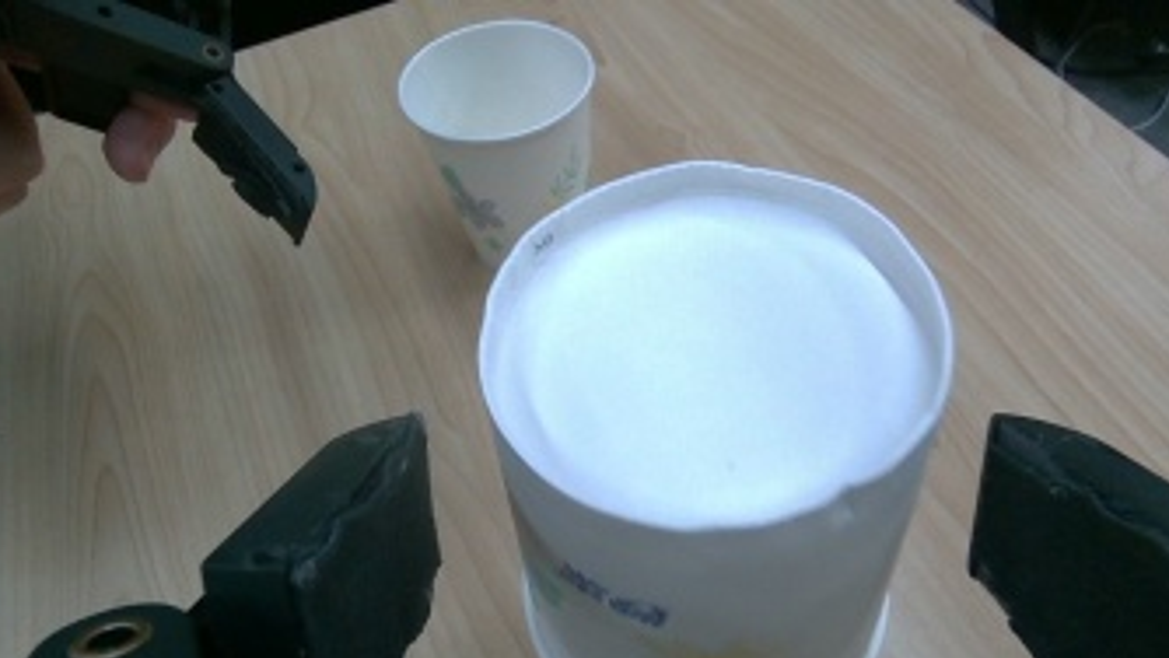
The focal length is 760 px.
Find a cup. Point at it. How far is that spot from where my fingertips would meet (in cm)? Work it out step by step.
Where the fingertips would meet: pixel (701, 477), depth ≈ 11.2 cm
Cup: pixel (498, 82), depth ≈ 30.8 cm
Forward = object depth - fingertip depth = 30.8 - 11.2 = 19.6 cm
Right of the fingertips ≈ -6.6 cm
Down from the fingertips ≈ -14.6 cm
Distance = √(forward² + right² + down²) = √(19.6² + (-6.6)² + (-14.6)²) = 25.3 cm
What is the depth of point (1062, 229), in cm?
32.5
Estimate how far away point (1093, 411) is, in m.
0.277
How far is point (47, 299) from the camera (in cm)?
34.3
